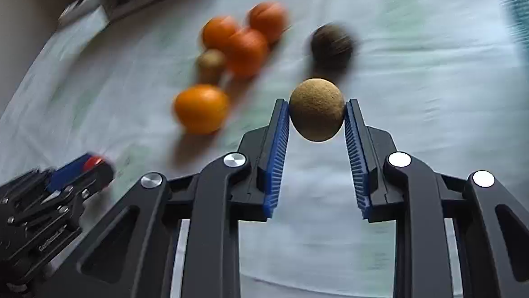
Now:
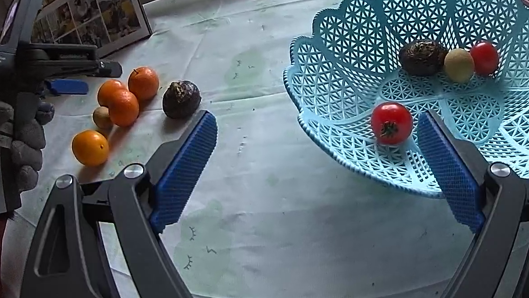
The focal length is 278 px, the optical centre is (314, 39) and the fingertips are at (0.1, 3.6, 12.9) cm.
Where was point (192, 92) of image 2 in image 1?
[354, 40]
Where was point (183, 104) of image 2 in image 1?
[343, 55]
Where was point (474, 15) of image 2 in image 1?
out of view
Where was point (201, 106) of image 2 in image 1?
[362, 56]
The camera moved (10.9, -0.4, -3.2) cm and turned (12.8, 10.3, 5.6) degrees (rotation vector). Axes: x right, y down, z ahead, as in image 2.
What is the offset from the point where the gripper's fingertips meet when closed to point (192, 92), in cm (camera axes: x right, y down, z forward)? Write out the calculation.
Same point in image 1: (354, 40)
Lens distortion: too large to triangulate
Depth ~ 24.3 cm
Right of the camera ~ -11.5 cm
Down from the camera ~ 5.1 cm
From the fingertips = (right, down, depth) - fingertips = (-11.5, 5.1, 24.3) - (0.1, 3.6, 12.9) = (-11.6, 1.5, 11.4) cm
Between the fingers? no
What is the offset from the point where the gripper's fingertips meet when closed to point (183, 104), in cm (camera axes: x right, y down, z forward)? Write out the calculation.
Same point in image 1: (343, 55)
Lens distortion: too large to triangulate
Depth ~ 23.2 cm
Right of the camera ~ -12.1 cm
Down from the camera ~ 6.0 cm
From the fingertips = (right, down, depth) - fingertips = (-12.1, 6.0, 23.2) - (0.1, 3.6, 12.9) = (-12.2, 2.4, 10.3) cm
Between the fingers? no
